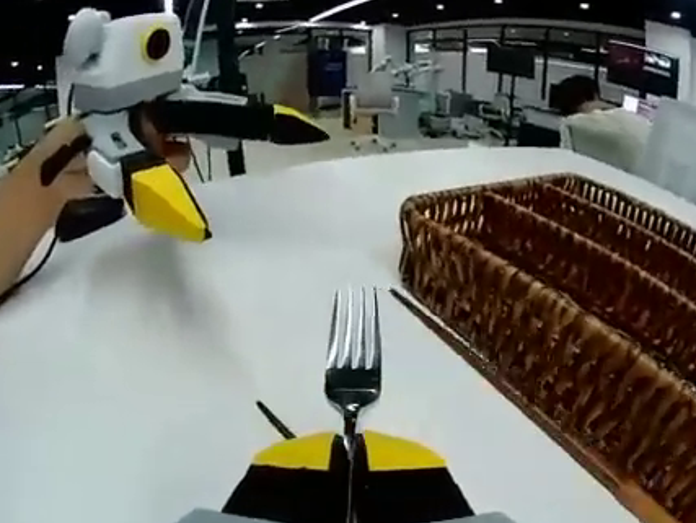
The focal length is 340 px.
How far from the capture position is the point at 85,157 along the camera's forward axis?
161 mm

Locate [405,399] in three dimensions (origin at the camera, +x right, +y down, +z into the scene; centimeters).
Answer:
(2.6, 6.3, 14.6)

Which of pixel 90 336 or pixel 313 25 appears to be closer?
pixel 90 336

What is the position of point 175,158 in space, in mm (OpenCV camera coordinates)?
(-122, -75, 217)

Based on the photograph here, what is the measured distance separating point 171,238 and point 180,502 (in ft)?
0.828

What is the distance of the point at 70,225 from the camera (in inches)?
12.08

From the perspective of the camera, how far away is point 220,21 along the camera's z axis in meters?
0.520

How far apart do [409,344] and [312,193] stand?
0.839 ft

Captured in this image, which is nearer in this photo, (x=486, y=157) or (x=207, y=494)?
(x=207, y=494)

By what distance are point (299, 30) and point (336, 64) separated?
91.9cm

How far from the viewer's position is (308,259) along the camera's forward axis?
257 mm

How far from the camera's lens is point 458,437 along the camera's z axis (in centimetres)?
12.8

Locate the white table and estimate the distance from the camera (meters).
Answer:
[131,388], 0.143 meters

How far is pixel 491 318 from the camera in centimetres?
15.3

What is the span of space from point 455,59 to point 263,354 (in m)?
5.930

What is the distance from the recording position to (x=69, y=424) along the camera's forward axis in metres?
0.116

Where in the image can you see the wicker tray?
(587,307)

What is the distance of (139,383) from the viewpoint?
147mm

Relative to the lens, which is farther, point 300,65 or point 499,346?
point 300,65
